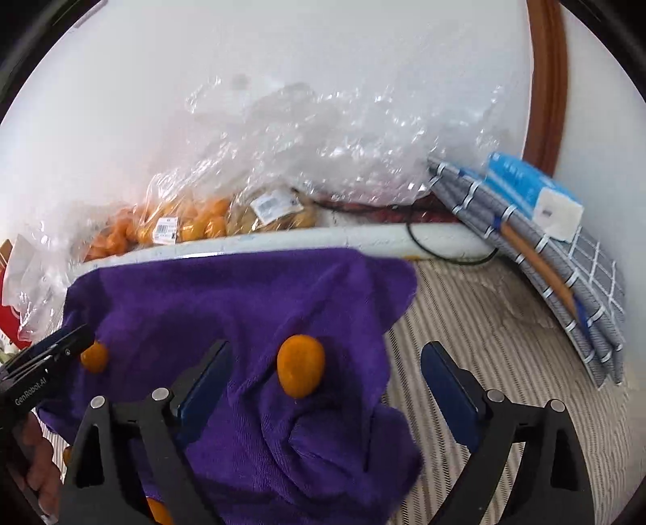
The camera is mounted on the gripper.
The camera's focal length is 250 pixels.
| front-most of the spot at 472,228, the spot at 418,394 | the spot at 418,394 |
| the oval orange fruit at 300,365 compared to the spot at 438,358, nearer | the spot at 438,358 |
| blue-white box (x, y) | 532,194 |
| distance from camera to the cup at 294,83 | no cup in this image |
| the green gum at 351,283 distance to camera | not visible |
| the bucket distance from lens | not visible |
